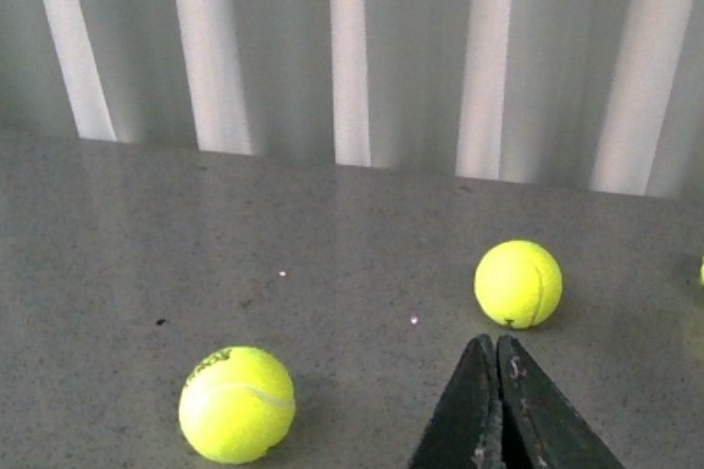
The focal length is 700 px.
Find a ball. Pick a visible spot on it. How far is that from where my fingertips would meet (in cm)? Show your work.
Where the fingertips would meet: pixel (479, 365), depth ≈ 10.2 cm
Ball: pixel (237, 396), depth ≈ 38.8 cm
Ahead = object depth - fingertip depth = 38.8 - 10.2 = 28.6 cm
Right of the fingertips ≈ -10.9 cm
Down from the fingertips ≈ 7.7 cm
Straight-line distance = √(ahead² + right² + down²) = √(28.6² + (-10.9)² + 7.7²) = 31.6 cm
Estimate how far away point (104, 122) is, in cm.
77.9
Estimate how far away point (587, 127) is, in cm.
71.5
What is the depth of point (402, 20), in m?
0.67
